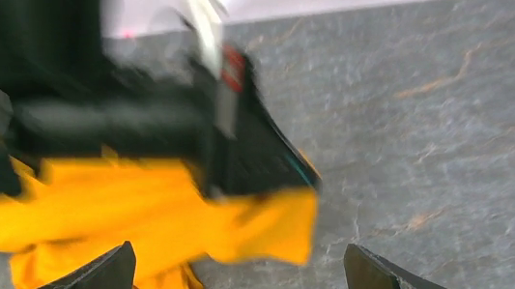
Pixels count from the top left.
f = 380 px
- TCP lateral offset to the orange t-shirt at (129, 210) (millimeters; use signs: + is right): -123
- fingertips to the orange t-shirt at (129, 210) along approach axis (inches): 7.2
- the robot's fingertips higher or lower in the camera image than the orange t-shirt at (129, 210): lower
